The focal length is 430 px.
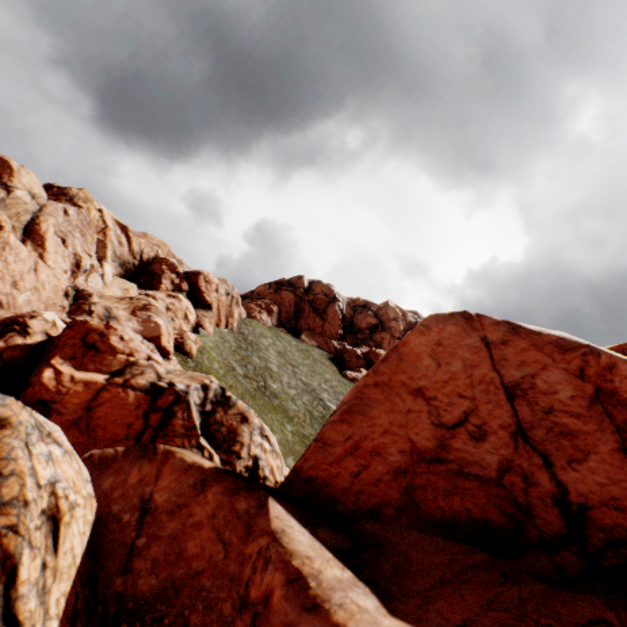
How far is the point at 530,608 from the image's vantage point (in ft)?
32.9

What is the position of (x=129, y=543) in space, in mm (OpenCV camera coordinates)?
(-4975, 6221, 12358)

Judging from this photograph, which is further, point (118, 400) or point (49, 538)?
point (118, 400)

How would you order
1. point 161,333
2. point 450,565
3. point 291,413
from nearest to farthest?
point 450,565, point 161,333, point 291,413

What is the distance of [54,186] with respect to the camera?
3979cm

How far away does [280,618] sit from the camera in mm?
9158

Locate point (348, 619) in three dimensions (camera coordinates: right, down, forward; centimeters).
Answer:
(73, 616, 912)

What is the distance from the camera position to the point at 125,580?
461 inches

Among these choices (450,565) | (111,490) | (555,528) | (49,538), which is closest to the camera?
(49,538)

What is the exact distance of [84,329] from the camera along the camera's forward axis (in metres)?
18.9

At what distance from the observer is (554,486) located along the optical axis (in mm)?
16616

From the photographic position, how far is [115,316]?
32218mm

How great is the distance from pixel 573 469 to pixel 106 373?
18.7 metres

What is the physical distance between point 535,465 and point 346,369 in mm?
48507

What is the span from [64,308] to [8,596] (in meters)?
23.7

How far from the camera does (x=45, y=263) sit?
25.4 metres

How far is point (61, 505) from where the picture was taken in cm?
1042

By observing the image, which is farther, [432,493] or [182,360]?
[182,360]

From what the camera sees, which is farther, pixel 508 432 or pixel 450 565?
pixel 508 432

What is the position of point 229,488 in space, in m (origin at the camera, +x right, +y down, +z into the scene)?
(-2.43, 5.09, 13.12)

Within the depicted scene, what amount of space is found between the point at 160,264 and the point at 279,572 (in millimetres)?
41728

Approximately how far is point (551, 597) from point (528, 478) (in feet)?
22.3

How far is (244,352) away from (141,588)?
121 ft
